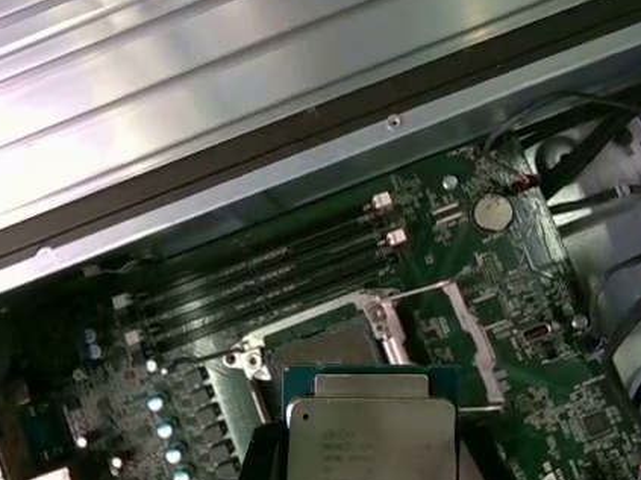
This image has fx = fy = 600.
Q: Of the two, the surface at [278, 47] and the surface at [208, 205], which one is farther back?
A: The surface at [278, 47]
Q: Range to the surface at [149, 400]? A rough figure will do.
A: 13 inches
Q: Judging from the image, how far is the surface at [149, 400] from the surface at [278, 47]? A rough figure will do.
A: 9 inches
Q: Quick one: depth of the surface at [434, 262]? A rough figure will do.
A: 13 inches
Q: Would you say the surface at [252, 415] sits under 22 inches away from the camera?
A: Yes
